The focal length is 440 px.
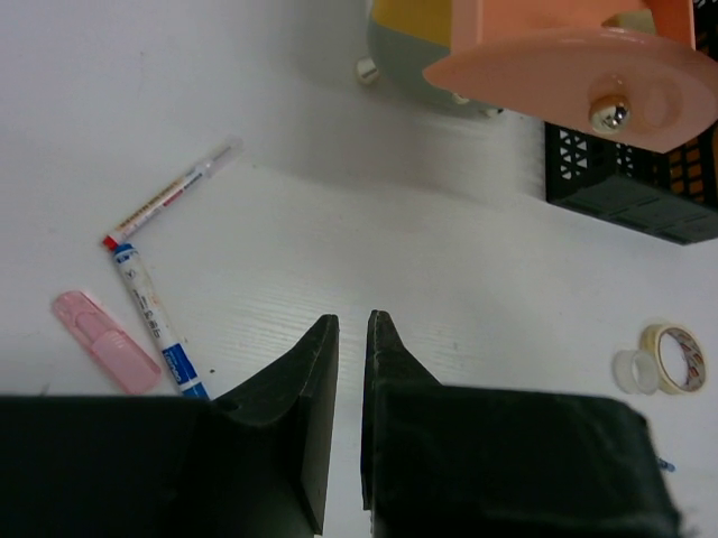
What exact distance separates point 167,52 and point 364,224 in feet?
0.707

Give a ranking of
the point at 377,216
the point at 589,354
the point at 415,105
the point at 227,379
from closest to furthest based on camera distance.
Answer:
the point at 227,379, the point at 377,216, the point at 415,105, the point at 589,354

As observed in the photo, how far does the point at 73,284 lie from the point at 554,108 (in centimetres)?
33.6

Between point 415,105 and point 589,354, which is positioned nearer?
point 415,105

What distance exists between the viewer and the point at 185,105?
0.353 metres

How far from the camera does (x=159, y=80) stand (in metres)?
0.348

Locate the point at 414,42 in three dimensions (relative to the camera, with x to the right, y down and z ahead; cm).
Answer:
(4.1, -18.2, 33.9)

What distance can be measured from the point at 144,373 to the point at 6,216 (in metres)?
0.141

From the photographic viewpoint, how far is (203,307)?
13.10 inches

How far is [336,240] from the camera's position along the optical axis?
386mm

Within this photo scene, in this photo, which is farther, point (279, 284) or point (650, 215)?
point (650, 215)

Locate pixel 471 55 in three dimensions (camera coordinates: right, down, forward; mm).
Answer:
(57, -114, 227)

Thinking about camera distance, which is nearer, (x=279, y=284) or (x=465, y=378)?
(x=279, y=284)

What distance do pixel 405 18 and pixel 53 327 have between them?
0.325m

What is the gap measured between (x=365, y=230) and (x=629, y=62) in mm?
233

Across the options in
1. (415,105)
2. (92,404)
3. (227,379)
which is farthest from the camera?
(415,105)

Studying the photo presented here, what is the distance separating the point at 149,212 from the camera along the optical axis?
0.321 meters

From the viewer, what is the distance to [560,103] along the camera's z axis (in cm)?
25.6

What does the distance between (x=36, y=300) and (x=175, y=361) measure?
99mm

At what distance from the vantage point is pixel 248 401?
78 millimetres

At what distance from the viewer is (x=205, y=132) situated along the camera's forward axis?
1.166 feet

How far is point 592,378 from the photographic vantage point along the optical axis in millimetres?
479

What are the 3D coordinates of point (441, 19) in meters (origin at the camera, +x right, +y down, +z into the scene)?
(0.056, -0.181, 0.307)
